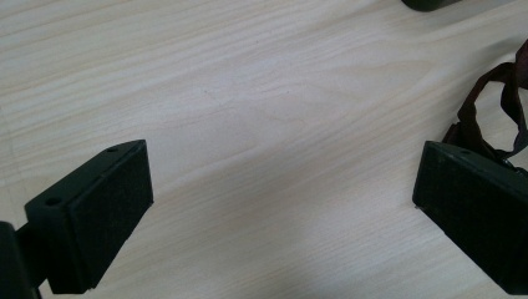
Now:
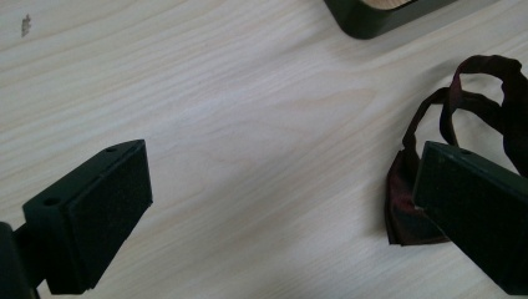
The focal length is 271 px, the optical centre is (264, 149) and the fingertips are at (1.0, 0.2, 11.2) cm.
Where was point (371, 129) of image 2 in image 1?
[425, 100]
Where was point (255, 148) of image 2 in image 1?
[309, 110]
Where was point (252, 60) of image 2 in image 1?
[310, 24]
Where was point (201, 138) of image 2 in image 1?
[255, 96]
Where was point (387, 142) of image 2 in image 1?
[441, 115]
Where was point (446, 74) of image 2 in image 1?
[507, 51]
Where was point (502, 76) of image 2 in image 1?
out of view
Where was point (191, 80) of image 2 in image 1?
[248, 39]
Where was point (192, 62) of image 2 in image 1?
[250, 22]
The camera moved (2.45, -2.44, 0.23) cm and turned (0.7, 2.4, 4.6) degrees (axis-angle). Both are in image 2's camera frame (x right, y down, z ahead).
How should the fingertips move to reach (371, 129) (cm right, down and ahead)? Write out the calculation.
Match in image 1: (425, 100)
Lens distortion: small
With the camera's turn undone = (425, 100) rotated by (-0.7, -2.4, -4.6) degrees = (406, 93)
Shift in y = 93 - 129 = -36 px
Pixels from centre = 93 - 149 = -56 px
Depth = (focal length * move down - pixels from centre * move ahead) / shift = (271 * (-2.44) - (-56) * 0.23) / (-36) = (-661.24 - (-12.88)) / (-36) = -648.36 / (-36) = 18.0 cm
Right of the camera = (x - centre x) * depth / focal length = (371 - 264) * 18.0 / 271 = 7.1 cm
Down from the camera = (y - centre y) * depth / focal length = (129 - 149) * 18.0 / 271 = -1.3 cm
Offset = (right, down, depth) - fingertips = (7.1, -1.3, 18.0) - (1.0, 0.2, 11.2) = (6.1, -1.5, 6.8) cm
Between the fingers? no
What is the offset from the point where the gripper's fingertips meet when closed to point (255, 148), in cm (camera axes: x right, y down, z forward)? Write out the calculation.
Match in image 1: (309, 110)
Lens distortion: small
With the camera's turn undone = (309, 110) rotated by (-0.7, -2.4, -4.6) degrees = (294, 111)
Shift in x = 294 - 255 = 39 px
Pixels from centre = 294 - 264 = 30 px
Depth = (focal length * move right - pixels from centre * move ahead) / shift = (271 * 2.45 - 30 * 0.23) / 39 = (663.95 - 6.9) / 39 = 657.05 / 39 = 16.8 cm
Right of the camera = (x - centre x) * depth / focal length = (255 - 264) * 16.8 / 271 = -0.6 cm
Down from the camera = (y - centre y) * depth / focal length = (148 - 149) * 16.8 / 271 = -0.1 cm
Offset = (right, down, depth) - fingertips = (-0.6, -0.1, 16.8) - (1.0, 0.2, 11.2) = (-1.6, -0.3, 5.6) cm
Between the fingers? no
